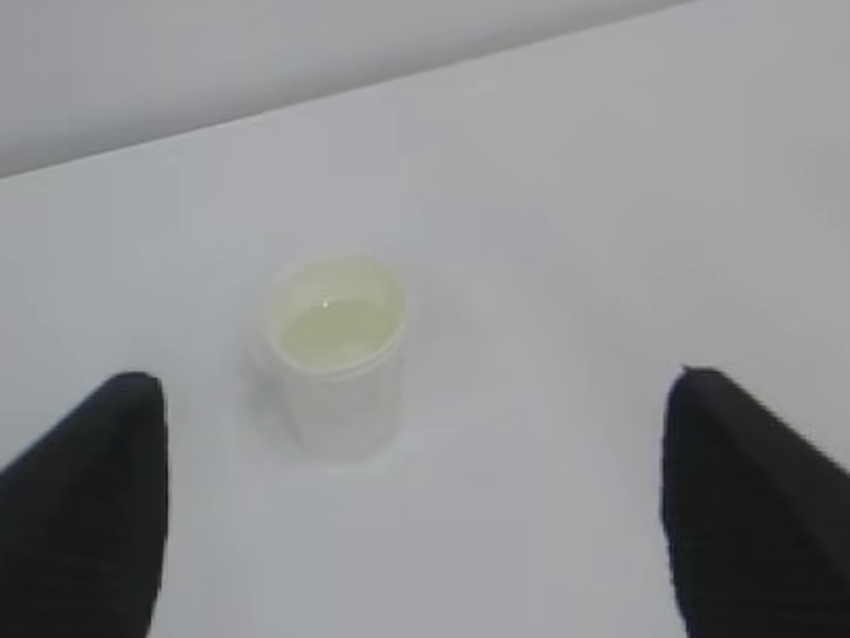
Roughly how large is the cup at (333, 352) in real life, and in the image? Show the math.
Actual span ≈ 9.9 cm
Endpoints: (327, 458), (340, 257)
Apparent span = √((340 - 327)² + (458 - 257)²) = 201 px
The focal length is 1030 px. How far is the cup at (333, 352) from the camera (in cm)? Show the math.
Distance = focal length · actual span / apparent span = 1030 · 9.9 / 201 = 50.7 cm
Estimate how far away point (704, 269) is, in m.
0.595
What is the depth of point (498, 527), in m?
0.479
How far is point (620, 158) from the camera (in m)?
0.673
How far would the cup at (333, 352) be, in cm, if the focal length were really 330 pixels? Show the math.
Distance = focal length · actual span / apparent span = 330 · 9.9 / 201 = 16.3 cm
